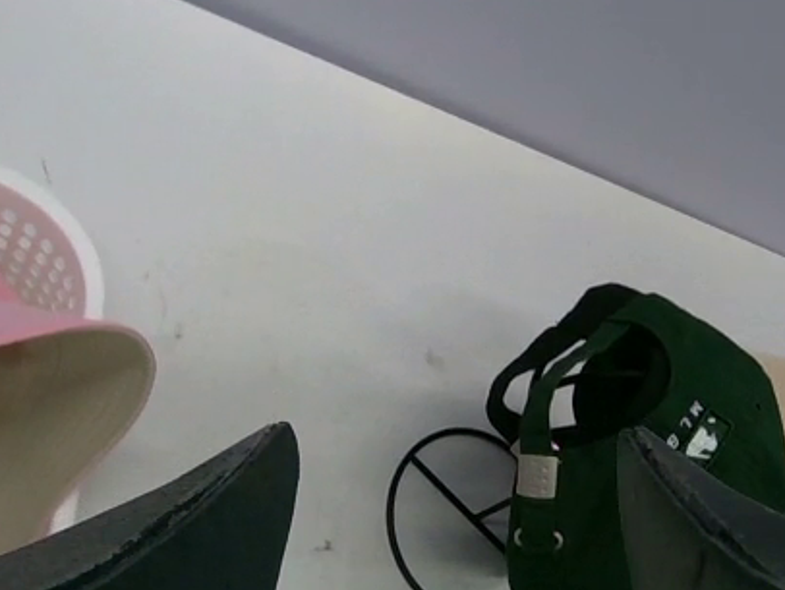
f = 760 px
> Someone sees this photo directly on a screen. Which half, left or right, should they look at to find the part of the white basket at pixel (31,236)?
left
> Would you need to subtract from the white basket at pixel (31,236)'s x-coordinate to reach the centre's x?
no
